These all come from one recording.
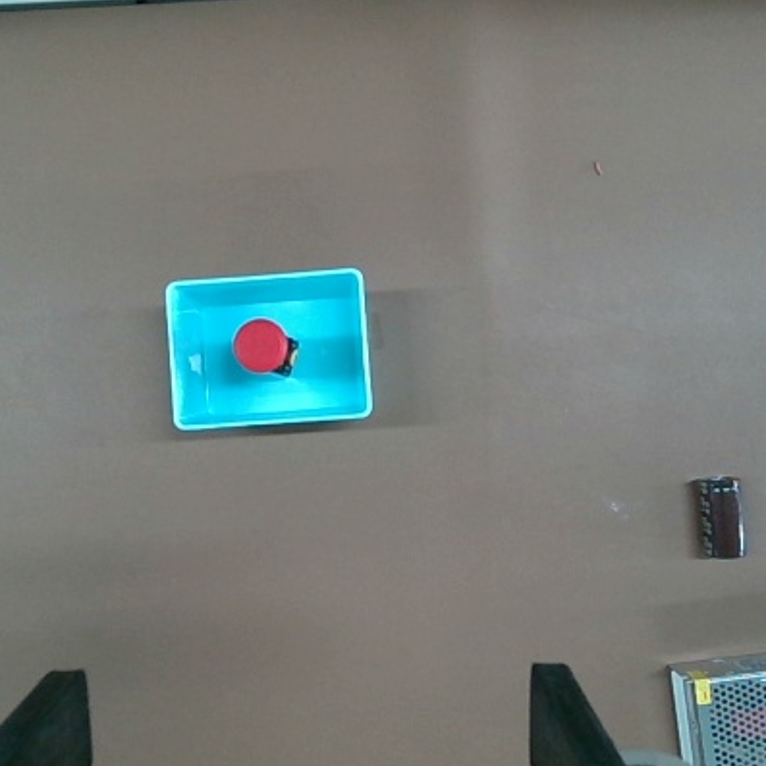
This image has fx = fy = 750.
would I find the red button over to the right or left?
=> left
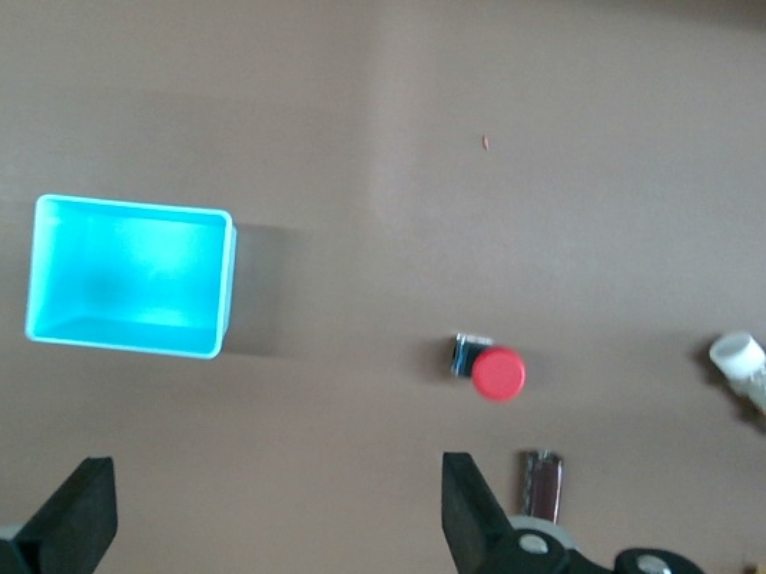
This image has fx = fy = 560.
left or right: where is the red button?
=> right
